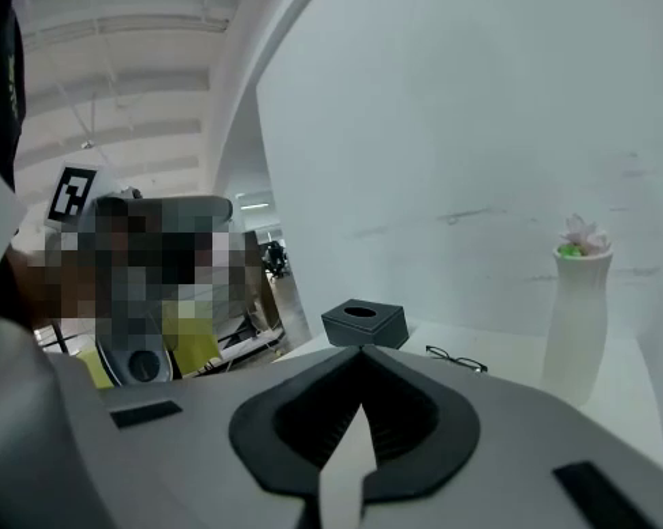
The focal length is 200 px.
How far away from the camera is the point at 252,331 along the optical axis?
2.271 metres

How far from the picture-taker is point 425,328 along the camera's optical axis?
493 mm

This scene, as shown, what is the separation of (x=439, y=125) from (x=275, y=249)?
5.519 metres

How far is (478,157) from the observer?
0.311 metres

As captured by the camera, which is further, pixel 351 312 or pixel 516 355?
pixel 351 312

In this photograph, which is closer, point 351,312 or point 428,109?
point 428,109

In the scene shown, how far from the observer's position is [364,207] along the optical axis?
2.017ft

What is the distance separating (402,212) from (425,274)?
17.3cm

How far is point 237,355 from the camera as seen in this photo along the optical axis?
6.559 feet

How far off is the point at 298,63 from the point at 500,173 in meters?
0.938

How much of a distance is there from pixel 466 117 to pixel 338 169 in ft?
1.439

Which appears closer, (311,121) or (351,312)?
(351,312)

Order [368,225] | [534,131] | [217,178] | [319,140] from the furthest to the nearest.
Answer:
[217,178]
[319,140]
[368,225]
[534,131]

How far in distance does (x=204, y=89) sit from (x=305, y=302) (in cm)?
330.8

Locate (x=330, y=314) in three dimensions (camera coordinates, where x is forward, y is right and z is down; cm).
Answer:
(54.1, -0.5, 13.3)

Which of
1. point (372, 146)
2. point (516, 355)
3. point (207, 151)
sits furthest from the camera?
point (207, 151)

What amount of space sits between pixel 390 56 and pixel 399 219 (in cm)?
45.5

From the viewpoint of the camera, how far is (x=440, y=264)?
0.450 meters

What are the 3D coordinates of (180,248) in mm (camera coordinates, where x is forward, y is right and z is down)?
(178, -144, -13)

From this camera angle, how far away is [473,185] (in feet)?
1.114

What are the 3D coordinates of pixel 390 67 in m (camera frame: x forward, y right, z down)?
(0.383, 0.135, -0.516)

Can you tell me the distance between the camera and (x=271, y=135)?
102.1 centimetres

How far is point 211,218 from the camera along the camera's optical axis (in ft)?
0.579
